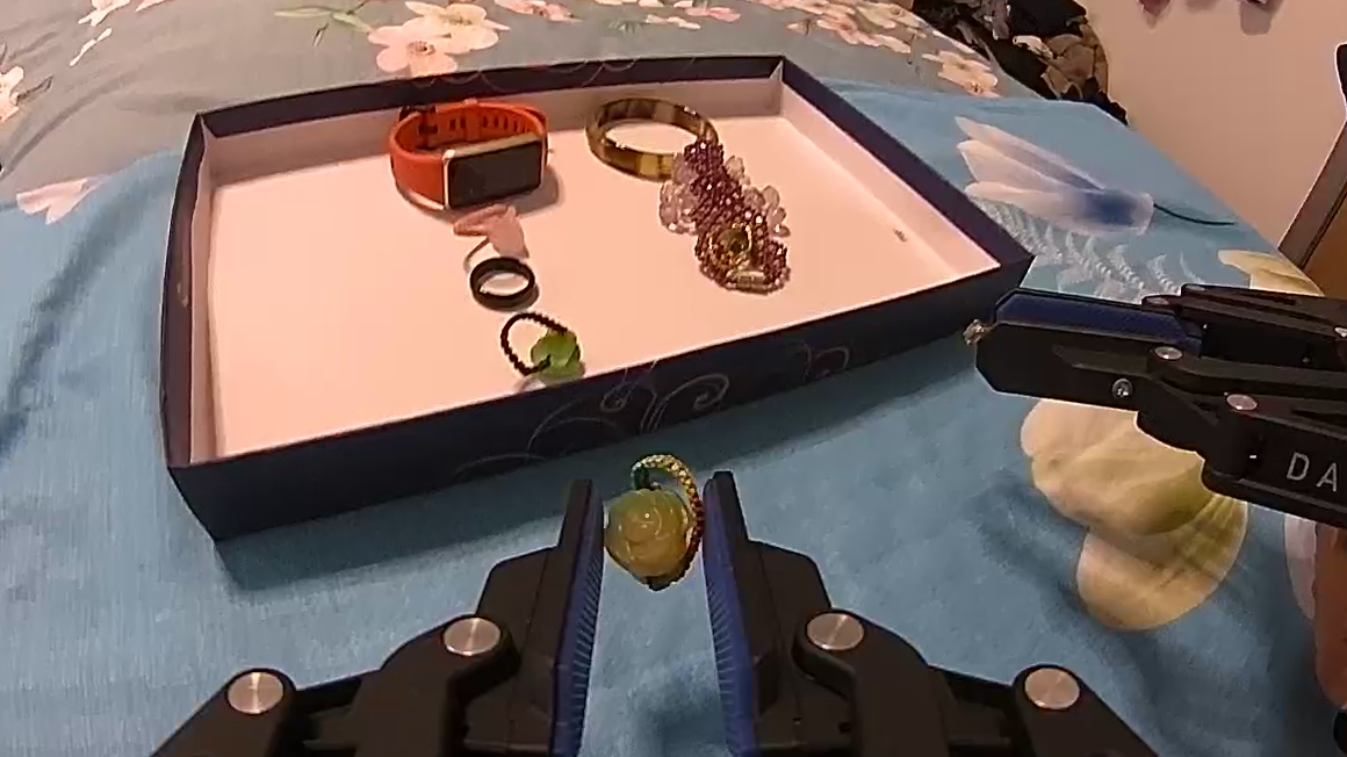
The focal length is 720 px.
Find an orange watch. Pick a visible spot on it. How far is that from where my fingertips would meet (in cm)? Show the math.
Where the fingertips would meet: pixel (646, 502), depth ≈ 13.1 cm
Orange watch: pixel (455, 156), depth ≈ 25.2 cm
Ahead = object depth − fingertip depth = 25.2 − 13.1 = 12.1 cm
Right of the fingertips ≈ -7.0 cm
Down from the fingertips ≈ -9.3 cm
Straight-line distance = √(ahead² + right² + down²) = √(12.1² + (-7.0)² + (-9.3)²) = 16.8 cm
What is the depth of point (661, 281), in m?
0.257
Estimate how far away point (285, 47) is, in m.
0.459
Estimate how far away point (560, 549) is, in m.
0.100
